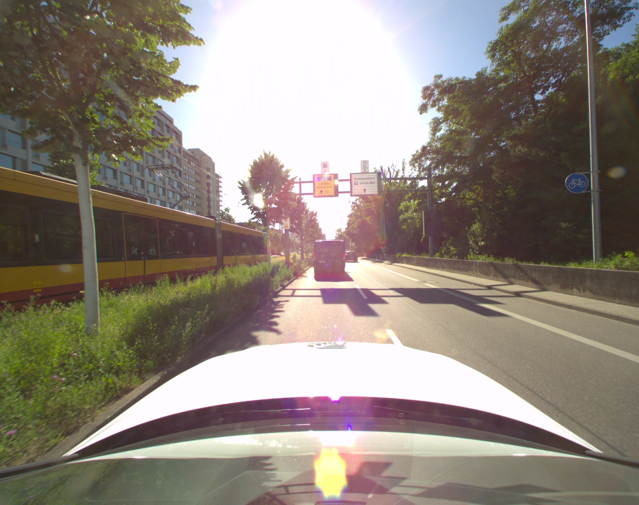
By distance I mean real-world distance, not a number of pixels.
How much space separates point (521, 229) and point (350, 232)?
174 feet

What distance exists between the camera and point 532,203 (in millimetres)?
10008

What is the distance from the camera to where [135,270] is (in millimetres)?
8139

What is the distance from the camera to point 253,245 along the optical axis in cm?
2048

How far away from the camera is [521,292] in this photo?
775cm

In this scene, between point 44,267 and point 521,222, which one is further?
point 521,222

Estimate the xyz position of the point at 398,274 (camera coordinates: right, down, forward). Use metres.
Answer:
(4.43, 1.38, 14.27)

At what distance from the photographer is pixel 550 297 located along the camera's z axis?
22.2ft

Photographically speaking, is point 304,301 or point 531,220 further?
point 531,220

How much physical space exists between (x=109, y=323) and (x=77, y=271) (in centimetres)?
412

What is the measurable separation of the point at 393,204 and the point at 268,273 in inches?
1073

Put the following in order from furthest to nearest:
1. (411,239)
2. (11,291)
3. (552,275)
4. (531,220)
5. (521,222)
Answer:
(411,239) → (521,222) → (531,220) → (552,275) → (11,291)

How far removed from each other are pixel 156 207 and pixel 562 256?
15420 mm

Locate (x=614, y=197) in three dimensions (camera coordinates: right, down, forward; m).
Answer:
(9.17, -1.67, 7.55)

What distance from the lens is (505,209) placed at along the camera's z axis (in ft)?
36.9

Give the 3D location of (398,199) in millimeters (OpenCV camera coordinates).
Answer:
(11328, -7723, 36242)

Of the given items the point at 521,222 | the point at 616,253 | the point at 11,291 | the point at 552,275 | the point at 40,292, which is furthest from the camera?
the point at 521,222

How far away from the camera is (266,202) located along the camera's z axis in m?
12.7

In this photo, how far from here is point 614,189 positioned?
26.4 feet

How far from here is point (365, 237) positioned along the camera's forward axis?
2186 inches

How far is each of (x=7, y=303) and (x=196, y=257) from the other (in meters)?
6.74

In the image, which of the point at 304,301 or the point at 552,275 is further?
the point at 552,275

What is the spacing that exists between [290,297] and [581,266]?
27.7ft
